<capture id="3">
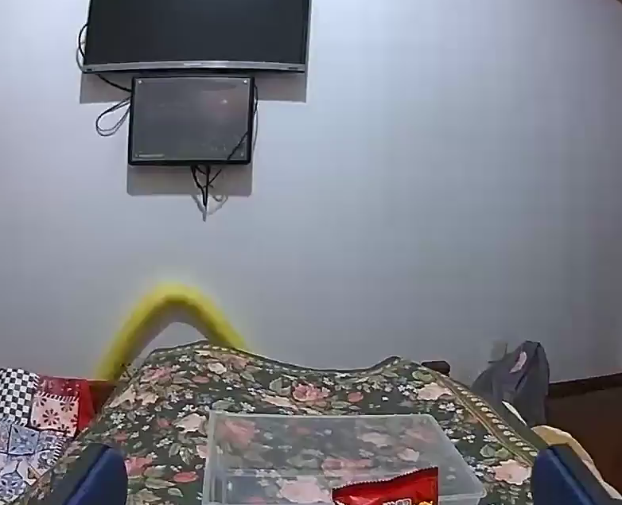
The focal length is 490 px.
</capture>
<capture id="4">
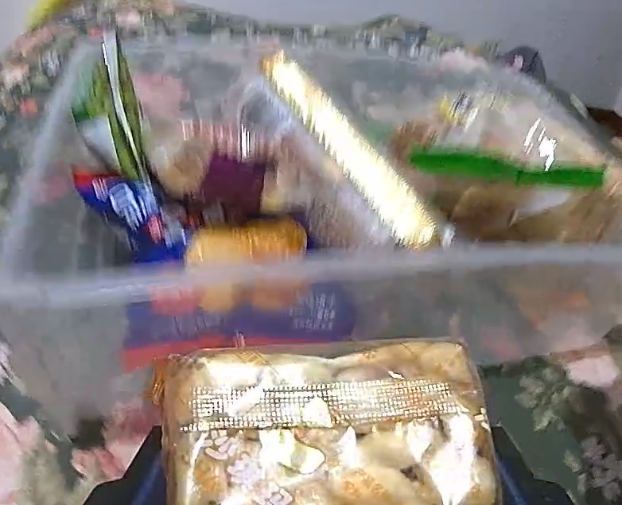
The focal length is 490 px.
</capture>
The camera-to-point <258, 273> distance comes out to 0.12 m.
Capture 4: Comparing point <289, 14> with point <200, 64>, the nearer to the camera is point <200, 64>.
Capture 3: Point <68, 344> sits 1.55 m from the camera.
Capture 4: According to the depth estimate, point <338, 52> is 0.24 m from the camera.
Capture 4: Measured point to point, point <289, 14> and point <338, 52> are 1.25 m apart.
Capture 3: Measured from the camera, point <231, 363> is 0.85 m away.
